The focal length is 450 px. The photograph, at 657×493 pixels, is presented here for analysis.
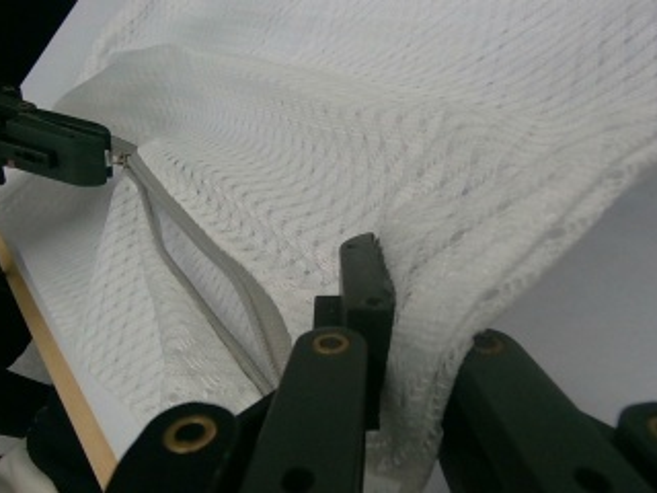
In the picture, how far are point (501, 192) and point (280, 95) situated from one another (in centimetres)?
12.3

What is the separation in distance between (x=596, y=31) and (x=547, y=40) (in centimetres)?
1.6

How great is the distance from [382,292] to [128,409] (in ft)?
0.536

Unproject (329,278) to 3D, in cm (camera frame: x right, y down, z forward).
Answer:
(0.1, 1.2, 16.7)

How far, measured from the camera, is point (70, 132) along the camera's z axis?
7.78 inches

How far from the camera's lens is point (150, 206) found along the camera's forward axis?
238mm

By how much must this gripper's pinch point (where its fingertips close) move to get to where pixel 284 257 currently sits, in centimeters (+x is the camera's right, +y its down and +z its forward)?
(-3.0, -0.2, 6.8)

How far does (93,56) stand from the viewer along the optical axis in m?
0.350

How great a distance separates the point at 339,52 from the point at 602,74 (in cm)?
12.1

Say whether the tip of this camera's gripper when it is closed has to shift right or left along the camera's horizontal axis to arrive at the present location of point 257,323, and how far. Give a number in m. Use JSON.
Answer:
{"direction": "left", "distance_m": 0.039}

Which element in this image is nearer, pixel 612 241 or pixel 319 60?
pixel 612 241

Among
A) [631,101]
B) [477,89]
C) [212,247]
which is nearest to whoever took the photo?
[631,101]

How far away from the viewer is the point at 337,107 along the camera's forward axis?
0.612 feet

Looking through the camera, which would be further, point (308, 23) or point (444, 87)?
point (308, 23)

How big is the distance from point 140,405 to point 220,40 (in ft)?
0.673

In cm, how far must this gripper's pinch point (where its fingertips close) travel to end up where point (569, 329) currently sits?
5.8

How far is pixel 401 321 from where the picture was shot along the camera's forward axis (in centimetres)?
8.3

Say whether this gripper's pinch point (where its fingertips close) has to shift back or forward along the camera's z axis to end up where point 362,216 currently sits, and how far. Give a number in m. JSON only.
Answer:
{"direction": "forward", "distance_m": 0.057}

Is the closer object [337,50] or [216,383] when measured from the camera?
[216,383]

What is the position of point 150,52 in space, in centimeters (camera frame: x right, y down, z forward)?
(-11.4, -12.5, 28.9)

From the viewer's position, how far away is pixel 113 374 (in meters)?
0.212

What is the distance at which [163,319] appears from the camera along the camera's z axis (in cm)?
19.9

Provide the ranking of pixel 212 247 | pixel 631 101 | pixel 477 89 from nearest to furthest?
pixel 631 101 < pixel 477 89 < pixel 212 247

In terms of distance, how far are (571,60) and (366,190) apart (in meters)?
0.079

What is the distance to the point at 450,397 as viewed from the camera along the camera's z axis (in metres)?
0.068

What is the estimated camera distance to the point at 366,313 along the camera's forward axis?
0.081 meters

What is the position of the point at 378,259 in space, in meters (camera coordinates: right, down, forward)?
(0.012, 0.003, 0.108)
